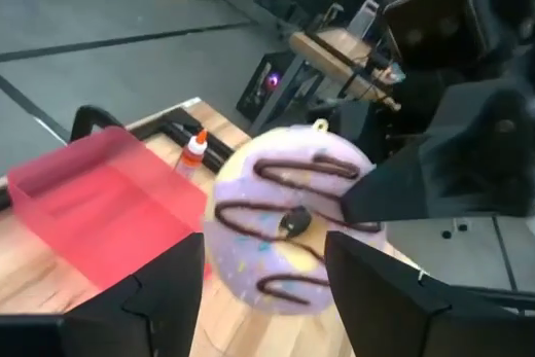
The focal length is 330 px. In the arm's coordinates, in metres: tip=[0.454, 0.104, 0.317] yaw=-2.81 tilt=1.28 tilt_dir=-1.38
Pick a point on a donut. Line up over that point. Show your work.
Donut: pixel (291, 228)
Where the gripper would land: below the image
Offset right in the image ≈ 0.020 m
Offset up in the image ≈ 0.028 m
Image right, in the arm's axes = (cos(yaw), sin(yaw)) = (cos(-2.81), sin(-2.81)) = (-0.946, -0.326)
Image up, in the arm's axes = (-sin(yaw), cos(yaw)) = (0.326, -0.946)
Move = offset right * image right + offset up * image up = 0.020 * (-0.946, -0.326) + 0.028 * (0.326, -0.946) = (-0.010, -0.033) m
Target = tip + move = (0.454, 0.104) + (-0.010, -0.033) = (0.444, 0.071) m
Distance to move = sqrt((-0.010)^2 + (-0.033)^2) = 0.034 m
Lined up before the move (within 0.02 m)? 0.034 >= 0.02, so no
